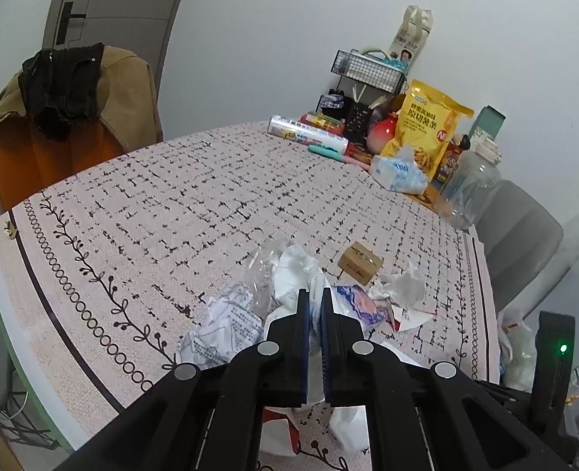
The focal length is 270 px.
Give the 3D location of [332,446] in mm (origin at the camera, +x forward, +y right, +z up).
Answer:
(160, 29, -168)

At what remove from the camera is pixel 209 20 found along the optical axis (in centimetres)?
109.4

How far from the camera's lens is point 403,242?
42.2cm

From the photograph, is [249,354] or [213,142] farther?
[213,142]

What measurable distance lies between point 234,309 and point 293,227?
204 millimetres

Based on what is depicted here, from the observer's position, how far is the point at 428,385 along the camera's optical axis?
61 millimetres

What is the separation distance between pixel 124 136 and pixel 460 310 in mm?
736

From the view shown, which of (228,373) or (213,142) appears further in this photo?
(213,142)

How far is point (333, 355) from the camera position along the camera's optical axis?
78mm

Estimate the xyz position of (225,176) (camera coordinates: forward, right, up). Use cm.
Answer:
(42.3, -10.6, 9.6)

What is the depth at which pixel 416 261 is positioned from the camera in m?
0.390

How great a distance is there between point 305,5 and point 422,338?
51.04 inches

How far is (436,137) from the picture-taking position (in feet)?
2.126

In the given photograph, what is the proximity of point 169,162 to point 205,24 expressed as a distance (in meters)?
1.324

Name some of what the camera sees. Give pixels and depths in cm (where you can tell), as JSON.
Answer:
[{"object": "yellow snack bag", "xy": [427, 124], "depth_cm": 64.7}, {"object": "clear jar", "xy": [467, 185]}, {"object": "wire rack", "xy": [369, 69]}, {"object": "patterned cloth", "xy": [160, 211], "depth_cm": 31.2}, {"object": "small brown box", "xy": [359, 262], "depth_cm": 30.9}, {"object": "crumpled white tissue", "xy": [295, 272]}]

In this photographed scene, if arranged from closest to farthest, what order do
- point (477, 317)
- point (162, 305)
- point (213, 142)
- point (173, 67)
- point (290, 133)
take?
point (162, 305) → point (477, 317) → point (213, 142) → point (290, 133) → point (173, 67)

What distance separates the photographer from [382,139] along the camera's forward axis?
0.738m

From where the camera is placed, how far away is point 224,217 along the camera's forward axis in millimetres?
340
